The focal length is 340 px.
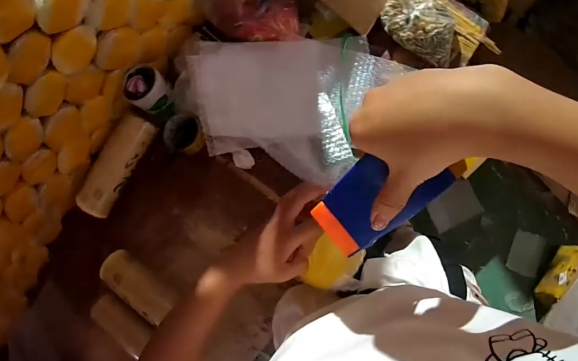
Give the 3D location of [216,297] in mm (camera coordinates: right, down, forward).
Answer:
(-82, 131, 354)

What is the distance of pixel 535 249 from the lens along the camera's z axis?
1204 millimetres

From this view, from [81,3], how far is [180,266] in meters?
0.547

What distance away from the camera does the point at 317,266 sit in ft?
1.208

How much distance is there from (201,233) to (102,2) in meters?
0.487

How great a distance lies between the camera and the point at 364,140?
0.204m

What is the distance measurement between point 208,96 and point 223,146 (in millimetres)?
96

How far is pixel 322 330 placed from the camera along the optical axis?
327 mm

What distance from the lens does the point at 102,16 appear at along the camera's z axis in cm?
44.7

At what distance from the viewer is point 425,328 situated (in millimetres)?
277

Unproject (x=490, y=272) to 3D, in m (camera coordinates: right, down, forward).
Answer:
(0.861, 0.384, 1.203)

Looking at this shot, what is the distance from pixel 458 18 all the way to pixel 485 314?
0.667 metres

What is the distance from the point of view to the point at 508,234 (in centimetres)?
122.8

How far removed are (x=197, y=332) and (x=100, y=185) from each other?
458 millimetres

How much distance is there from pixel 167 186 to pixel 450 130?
2.082ft

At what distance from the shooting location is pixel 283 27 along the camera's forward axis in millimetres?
627

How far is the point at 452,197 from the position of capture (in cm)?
125.5

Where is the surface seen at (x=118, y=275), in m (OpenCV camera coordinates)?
(-0.350, 0.193, 0.605)
